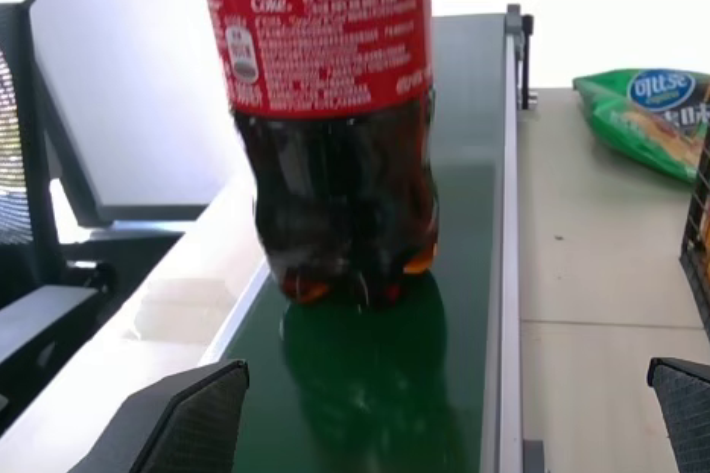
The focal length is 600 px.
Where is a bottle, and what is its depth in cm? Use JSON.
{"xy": [323, 34], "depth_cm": 15.2}
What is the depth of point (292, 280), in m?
0.20
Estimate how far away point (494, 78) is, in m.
0.40
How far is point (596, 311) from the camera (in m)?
0.30
